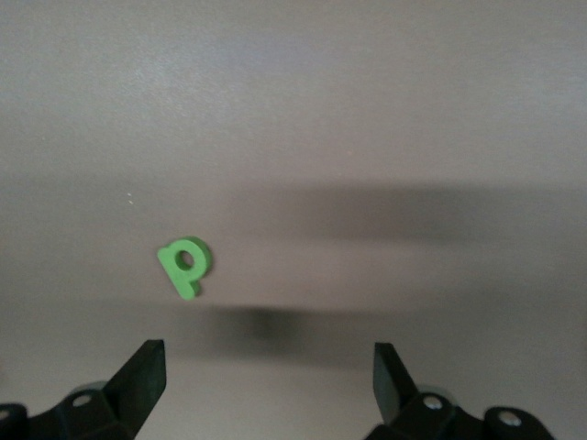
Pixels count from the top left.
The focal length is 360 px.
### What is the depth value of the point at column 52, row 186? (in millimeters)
The depth is 195 mm.

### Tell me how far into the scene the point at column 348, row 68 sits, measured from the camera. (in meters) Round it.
Roughly 0.17 m.

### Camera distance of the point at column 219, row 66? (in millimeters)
The depth is 178 mm.

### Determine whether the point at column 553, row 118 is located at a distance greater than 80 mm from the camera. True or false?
true

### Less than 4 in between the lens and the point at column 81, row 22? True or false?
false

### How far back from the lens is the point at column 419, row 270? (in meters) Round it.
0.20 m from the camera.

